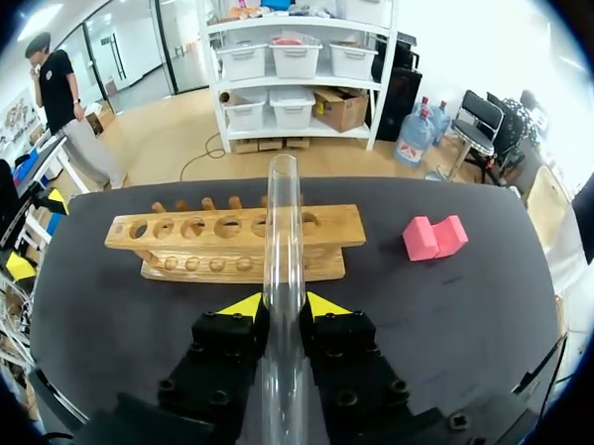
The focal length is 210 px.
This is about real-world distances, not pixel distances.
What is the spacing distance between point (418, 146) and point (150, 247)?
1.685m

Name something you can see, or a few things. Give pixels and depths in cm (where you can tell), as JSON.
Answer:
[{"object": "pink block", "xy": [431, 236], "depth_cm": 21.0}, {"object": "clear glass test tube", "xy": [282, 246]}, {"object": "wooden rack", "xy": [233, 236], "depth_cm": 15.2}]

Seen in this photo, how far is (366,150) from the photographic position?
1.578m

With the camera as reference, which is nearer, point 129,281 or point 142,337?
point 142,337

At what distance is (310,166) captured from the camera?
57.08 inches

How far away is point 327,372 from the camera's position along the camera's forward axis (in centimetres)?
5.8

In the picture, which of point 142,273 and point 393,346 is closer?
point 393,346

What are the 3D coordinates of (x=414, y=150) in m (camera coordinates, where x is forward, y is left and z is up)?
(1.367, -0.906, 0.552)

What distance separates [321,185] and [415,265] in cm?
17.2

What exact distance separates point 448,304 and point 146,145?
2.516 m

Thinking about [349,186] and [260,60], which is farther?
[260,60]

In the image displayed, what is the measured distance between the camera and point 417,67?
1255 millimetres

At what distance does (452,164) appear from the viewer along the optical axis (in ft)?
5.176

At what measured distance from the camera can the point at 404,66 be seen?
1.144 metres

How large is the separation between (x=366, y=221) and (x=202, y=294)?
220 mm

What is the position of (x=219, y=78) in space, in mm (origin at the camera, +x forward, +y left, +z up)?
(1118, 523, 987)

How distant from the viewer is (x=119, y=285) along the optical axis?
0.639ft

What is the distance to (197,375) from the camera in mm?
52
